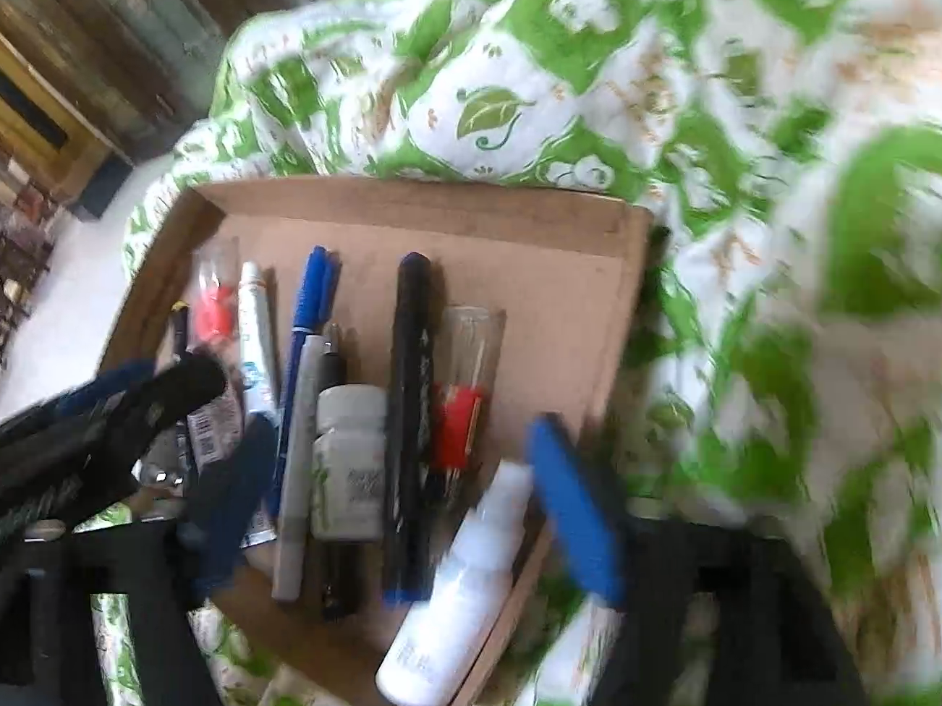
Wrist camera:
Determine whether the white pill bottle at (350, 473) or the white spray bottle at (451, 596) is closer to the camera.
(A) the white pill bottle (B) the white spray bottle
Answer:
(B)
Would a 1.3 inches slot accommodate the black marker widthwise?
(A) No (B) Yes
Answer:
(B)
